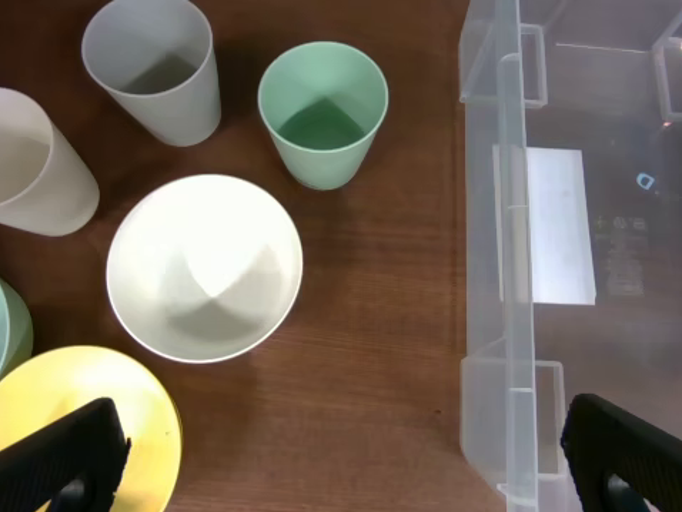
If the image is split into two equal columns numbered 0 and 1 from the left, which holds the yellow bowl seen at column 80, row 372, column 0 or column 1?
Column 0
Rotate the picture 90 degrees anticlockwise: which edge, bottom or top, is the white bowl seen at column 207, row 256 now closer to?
Bottom
